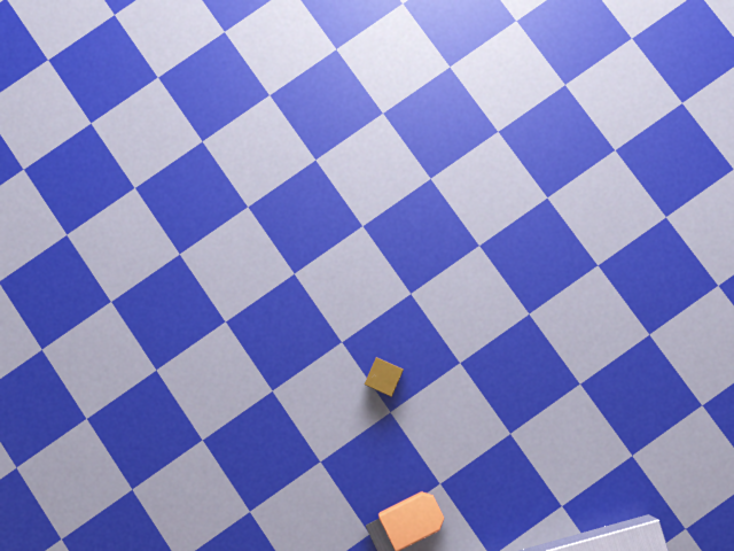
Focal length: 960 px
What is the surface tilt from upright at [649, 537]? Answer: 90 degrees
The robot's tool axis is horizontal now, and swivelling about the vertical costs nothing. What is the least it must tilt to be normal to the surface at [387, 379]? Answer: 90 degrees
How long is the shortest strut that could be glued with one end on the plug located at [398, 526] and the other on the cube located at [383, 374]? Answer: 64 millimetres
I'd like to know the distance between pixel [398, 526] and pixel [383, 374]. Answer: 97 millimetres
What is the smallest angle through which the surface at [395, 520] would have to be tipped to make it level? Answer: 0 degrees
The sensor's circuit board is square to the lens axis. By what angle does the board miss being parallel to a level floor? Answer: 8 degrees
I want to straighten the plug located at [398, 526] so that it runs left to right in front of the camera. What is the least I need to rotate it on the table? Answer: 26 degrees
